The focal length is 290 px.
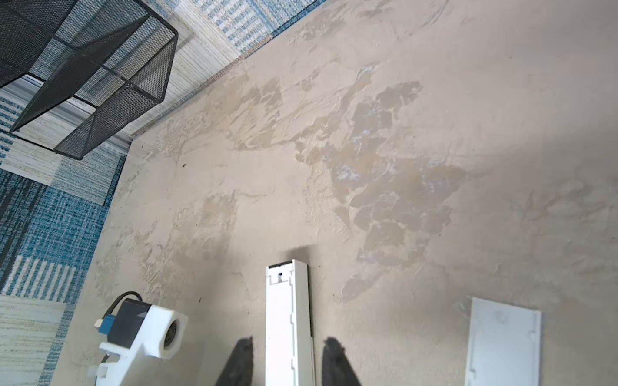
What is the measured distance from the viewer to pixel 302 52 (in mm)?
363

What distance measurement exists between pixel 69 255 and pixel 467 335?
74.6 cm

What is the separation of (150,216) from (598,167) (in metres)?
0.509

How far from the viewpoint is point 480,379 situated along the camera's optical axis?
0.516ft

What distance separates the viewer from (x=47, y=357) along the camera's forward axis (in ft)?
1.775

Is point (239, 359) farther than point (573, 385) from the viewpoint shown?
No

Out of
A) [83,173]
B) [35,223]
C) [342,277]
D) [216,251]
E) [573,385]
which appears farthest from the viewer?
[83,173]

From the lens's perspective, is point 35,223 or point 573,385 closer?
point 573,385

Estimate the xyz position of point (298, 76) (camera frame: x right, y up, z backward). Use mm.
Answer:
(-14, 131, -351)

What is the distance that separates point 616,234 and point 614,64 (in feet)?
0.301

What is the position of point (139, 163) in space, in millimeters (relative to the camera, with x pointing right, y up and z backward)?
(-350, 57, -580)

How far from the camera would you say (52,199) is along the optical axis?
59.2cm

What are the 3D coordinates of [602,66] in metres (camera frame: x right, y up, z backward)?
(0.165, 0.067, -0.179)

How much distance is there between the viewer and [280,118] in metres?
0.342

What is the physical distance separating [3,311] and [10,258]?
90mm

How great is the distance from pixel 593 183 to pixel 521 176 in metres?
0.029

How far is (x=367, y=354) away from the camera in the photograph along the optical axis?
0.194m

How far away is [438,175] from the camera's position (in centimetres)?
21.0

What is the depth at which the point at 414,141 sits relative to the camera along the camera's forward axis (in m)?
0.230

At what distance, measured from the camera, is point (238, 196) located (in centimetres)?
33.7

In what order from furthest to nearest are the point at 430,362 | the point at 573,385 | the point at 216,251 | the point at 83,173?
the point at 83,173
the point at 216,251
the point at 430,362
the point at 573,385

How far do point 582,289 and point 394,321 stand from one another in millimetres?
93

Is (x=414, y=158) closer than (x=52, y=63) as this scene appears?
Yes
